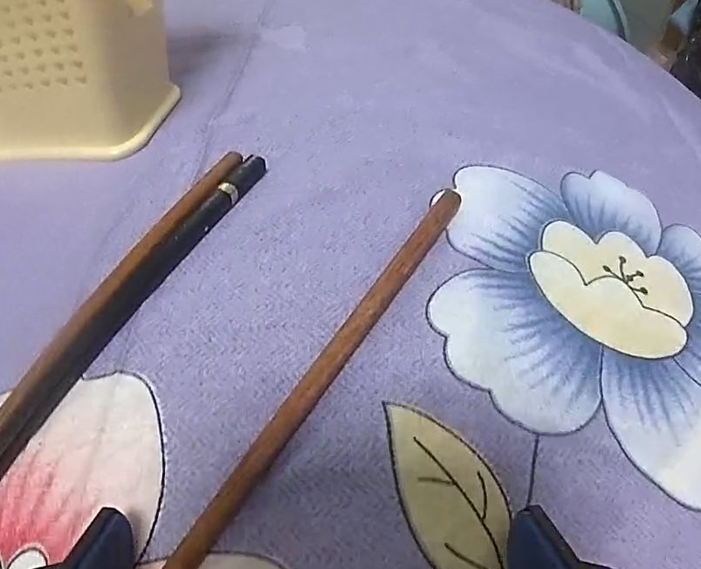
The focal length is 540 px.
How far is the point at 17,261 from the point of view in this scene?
16.4 cm

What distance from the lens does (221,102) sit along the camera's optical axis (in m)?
0.232

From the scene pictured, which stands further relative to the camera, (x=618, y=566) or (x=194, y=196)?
(x=194, y=196)

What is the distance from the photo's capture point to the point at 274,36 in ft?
0.939

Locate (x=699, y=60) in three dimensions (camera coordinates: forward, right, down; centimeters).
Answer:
(49.8, 41.1, -28.2)

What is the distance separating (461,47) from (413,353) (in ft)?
0.717

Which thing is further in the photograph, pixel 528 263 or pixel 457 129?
pixel 457 129

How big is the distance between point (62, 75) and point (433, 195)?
14.9cm

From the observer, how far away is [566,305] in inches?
6.36

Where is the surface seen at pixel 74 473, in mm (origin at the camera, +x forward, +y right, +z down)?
(116, -69, 46)

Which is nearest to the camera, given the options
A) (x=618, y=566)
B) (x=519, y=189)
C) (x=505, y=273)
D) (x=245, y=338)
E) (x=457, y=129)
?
(x=618, y=566)

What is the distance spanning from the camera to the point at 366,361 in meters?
0.143

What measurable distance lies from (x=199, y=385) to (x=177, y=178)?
0.302ft

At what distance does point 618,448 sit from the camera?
129 mm

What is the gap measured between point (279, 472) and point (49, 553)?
0.061 m

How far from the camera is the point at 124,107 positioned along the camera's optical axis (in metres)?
0.197

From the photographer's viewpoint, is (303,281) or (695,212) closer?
(303,281)

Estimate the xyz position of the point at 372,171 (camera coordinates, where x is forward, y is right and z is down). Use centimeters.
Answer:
(20.0, 0.8, -4.3)

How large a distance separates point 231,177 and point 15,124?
0.108 m

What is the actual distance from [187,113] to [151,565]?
189mm

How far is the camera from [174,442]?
0.124 meters

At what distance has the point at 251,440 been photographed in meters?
0.126

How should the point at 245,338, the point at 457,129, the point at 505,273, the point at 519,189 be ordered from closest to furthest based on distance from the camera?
the point at 245,338, the point at 505,273, the point at 519,189, the point at 457,129
